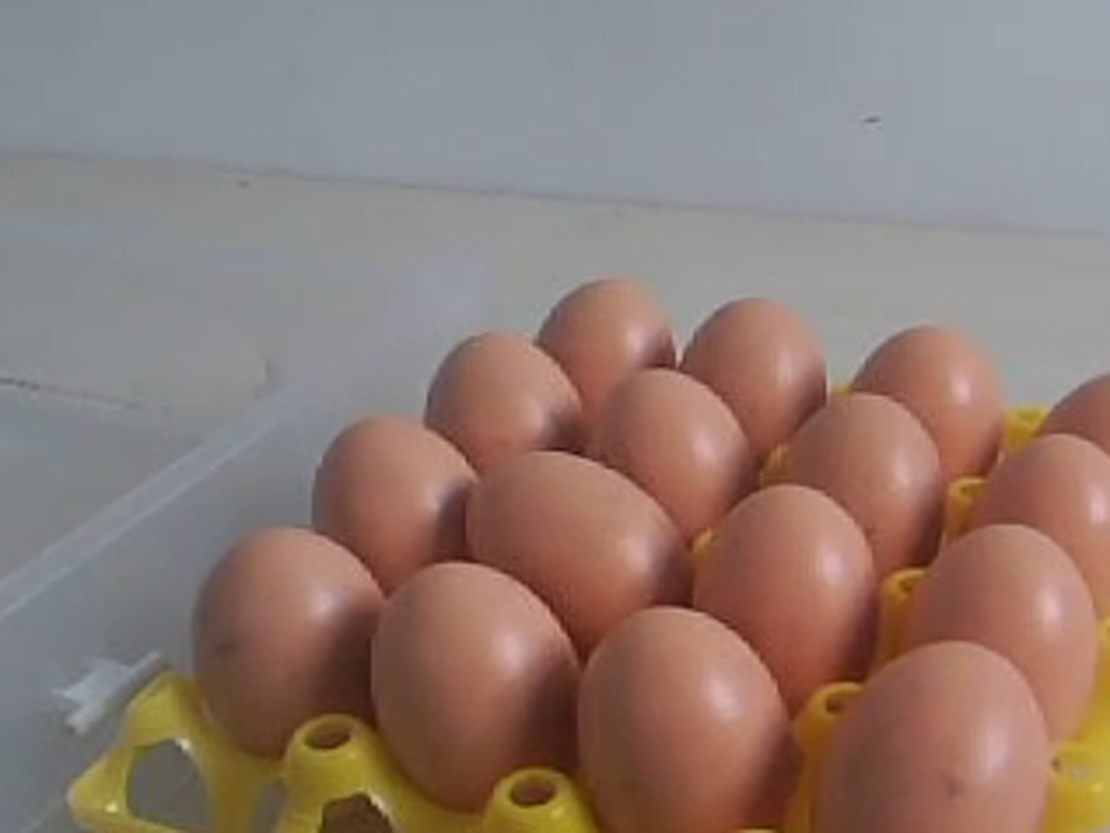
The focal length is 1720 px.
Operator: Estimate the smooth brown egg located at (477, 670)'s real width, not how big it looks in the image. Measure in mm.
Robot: My estimate is 41 mm.
